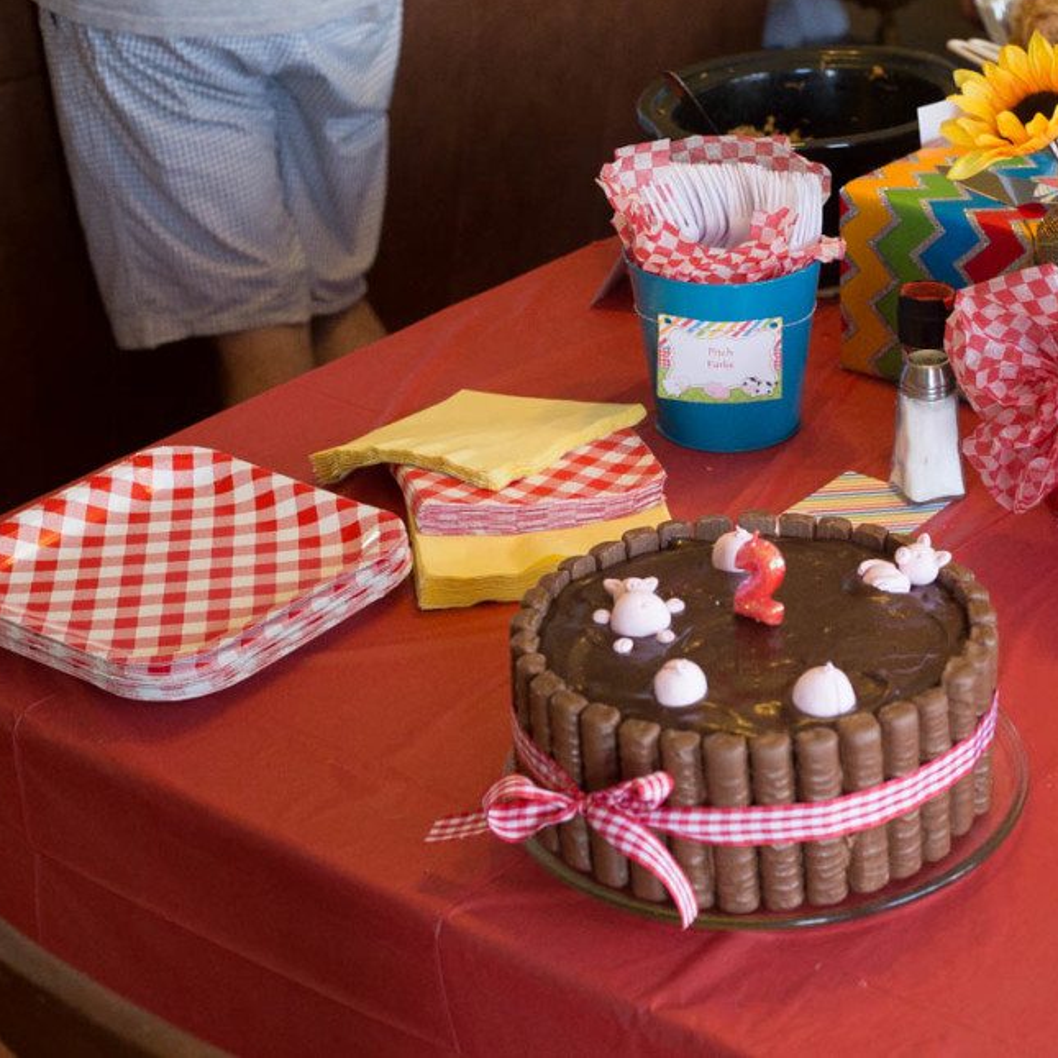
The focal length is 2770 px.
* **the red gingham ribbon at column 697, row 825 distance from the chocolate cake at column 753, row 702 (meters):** 0.07
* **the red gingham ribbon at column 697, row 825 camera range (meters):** 1.40
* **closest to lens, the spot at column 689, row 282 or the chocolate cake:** chocolate cake
